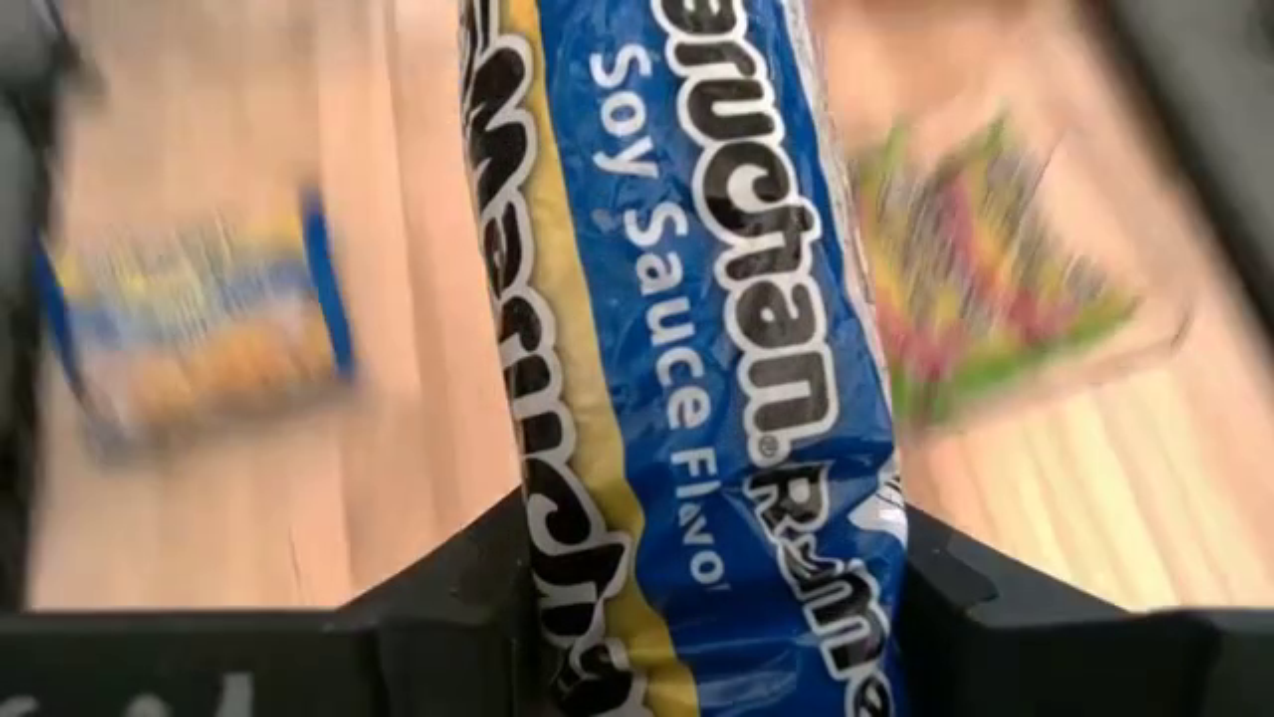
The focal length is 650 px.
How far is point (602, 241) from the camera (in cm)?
6.1
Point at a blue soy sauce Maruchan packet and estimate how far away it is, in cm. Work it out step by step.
Position in the image: (687, 379)
Opposite edges: (507, 385), (871, 329)
Size in pixels = √((871 − 507)² + (385 − 329)²) = 368 px
Actual size ≈ 3.7 cm
Distance = focal length × actual size ÷ size in pixels = 650 × 3.7 ÷ 368 = 6.5 cm
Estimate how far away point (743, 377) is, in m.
0.06
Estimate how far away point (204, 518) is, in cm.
32.9
